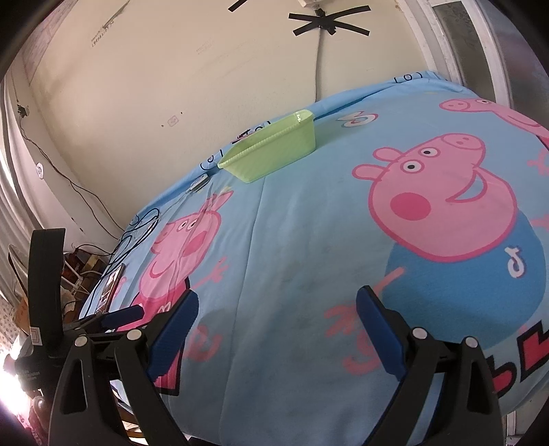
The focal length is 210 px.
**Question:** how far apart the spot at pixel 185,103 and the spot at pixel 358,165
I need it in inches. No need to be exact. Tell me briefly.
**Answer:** The distance from the spot at pixel 185,103 to the spot at pixel 358,165 is 21 in.

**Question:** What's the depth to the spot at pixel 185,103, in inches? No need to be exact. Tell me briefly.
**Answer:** The depth of the spot at pixel 185,103 is 19 in.

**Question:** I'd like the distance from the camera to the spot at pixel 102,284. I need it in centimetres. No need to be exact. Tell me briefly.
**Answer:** The depth of the spot at pixel 102,284 is 45 cm.

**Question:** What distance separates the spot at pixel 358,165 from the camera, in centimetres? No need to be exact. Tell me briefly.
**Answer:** The distance between the lens and the spot at pixel 358,165 is 21 cm.

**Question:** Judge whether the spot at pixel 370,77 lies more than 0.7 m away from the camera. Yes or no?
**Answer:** No.

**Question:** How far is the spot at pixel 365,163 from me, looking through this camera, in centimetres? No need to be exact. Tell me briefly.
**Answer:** The range from the camera to the spot at pixel 365,163 is 21 cm.

